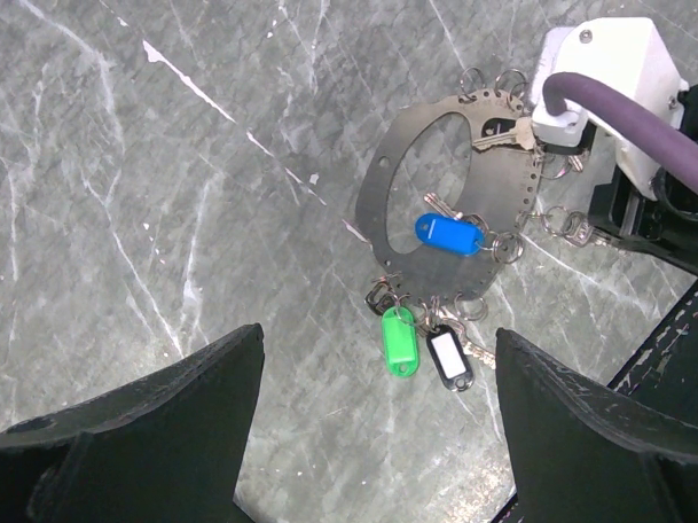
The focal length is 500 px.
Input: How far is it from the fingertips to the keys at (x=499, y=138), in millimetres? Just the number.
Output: 259
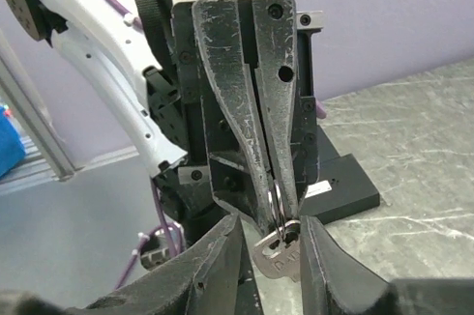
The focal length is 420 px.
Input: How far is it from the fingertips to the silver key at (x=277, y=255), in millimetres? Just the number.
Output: 15
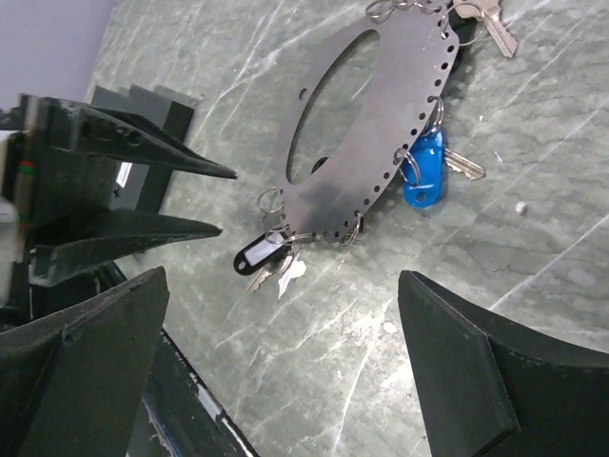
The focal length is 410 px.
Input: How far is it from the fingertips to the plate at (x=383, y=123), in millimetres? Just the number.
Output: 139
